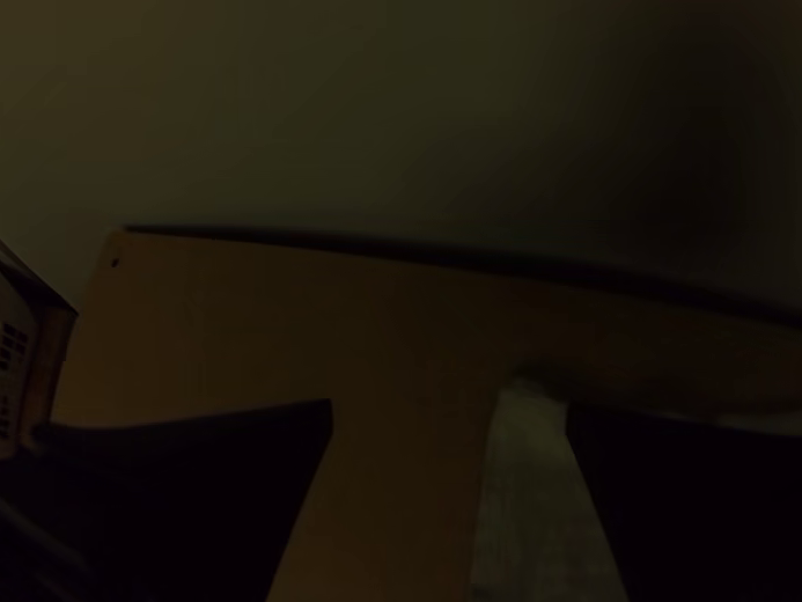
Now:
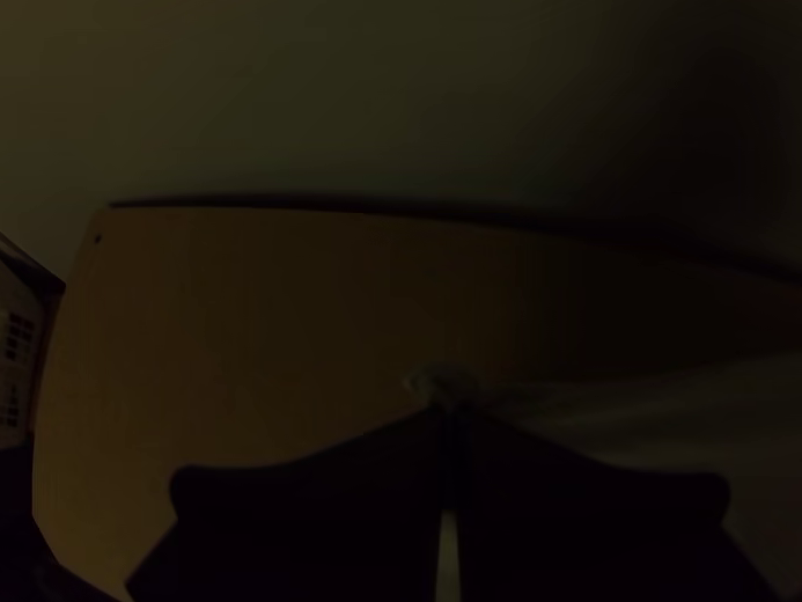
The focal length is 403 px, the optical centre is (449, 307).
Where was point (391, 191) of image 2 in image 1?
[420, 237]
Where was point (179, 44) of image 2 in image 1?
[228, 78]
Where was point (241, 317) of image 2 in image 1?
[274, 355]
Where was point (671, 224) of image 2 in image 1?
[674, 272]
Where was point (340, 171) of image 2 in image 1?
[374, 217]
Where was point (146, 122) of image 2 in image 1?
[179, 151]
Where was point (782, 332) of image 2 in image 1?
[772, 369]
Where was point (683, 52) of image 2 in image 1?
[703, 128]
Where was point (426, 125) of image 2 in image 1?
[465, 181]
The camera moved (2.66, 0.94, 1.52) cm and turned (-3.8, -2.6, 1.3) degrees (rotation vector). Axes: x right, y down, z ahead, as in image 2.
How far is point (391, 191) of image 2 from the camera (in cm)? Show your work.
Match in image 1: (420, 237)
Lens distortion: small
Without the rotation = (420, 237) rotated by (3.8, 2.6, -1.3) degrees = (436, 210)
Shift in x = 436 - 391 = 45 px
Pixels from centre = 436 - 449 = -13 px
Depth = (focal length * move right - pixels from centre * move ahead) / shift = (403 * 2.66 - (-13) * 1.52) / 45 = (1071.98 - (-19.76)) / 45 = 1091.74 / 45 = 24.3 cm
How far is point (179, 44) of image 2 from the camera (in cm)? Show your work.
Match in image 1: (228, 78)
Lens distortion: too large to triangulate
Depth: about 11.9 cm
